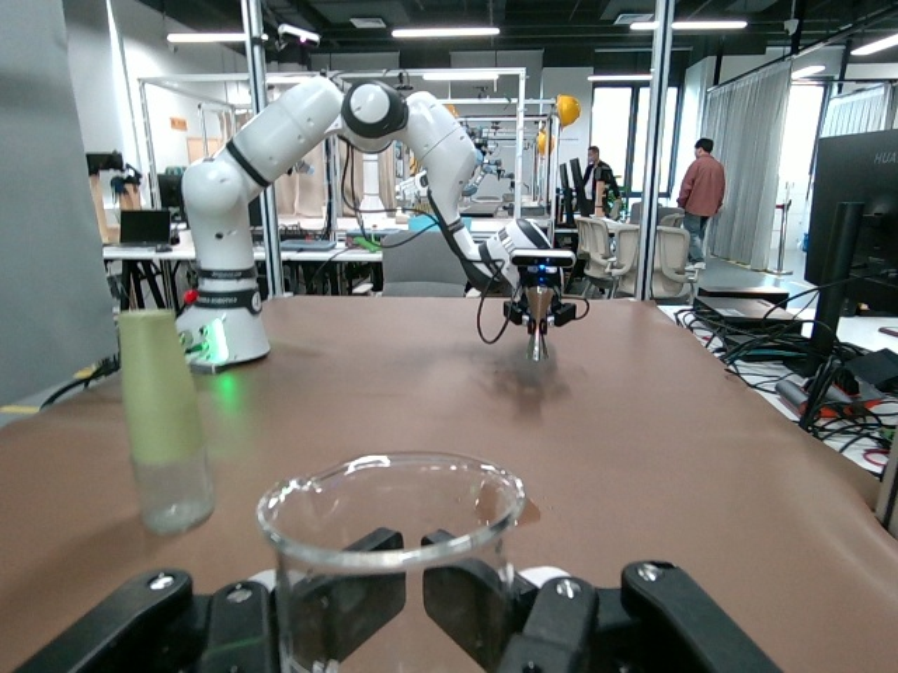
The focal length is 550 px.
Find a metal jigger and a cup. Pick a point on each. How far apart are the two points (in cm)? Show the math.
Metal jigger: at (538, 295), depth ≈ 97.6 cm
Cup: at (397, 574), depth ≈ 10.2 cm
Offset across the image ≈ 20.5 cm
Depth offset = 97.6 - 10.2 = 87.4 cm
Distance = √(offset across the image² + depth offset²) = √(20.5² + 87.4²) = 89.8 cm
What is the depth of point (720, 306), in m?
1.398
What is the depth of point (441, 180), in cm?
110.7
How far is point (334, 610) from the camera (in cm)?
10.0
